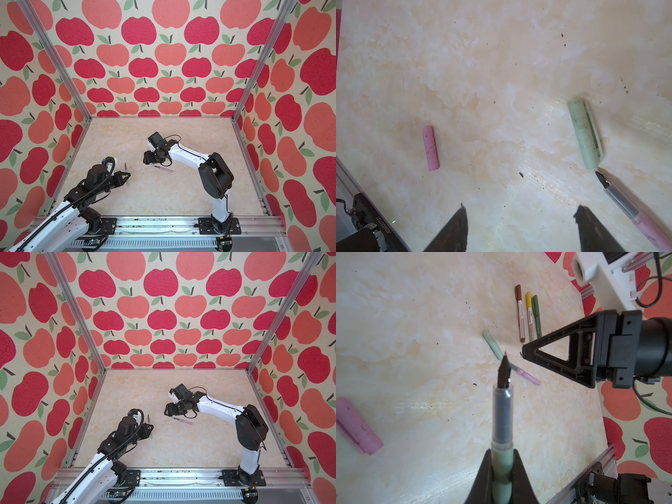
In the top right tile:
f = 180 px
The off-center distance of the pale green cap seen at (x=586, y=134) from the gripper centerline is 56 millimeters right.
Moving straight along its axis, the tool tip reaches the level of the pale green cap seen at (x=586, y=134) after 66 millimeters.
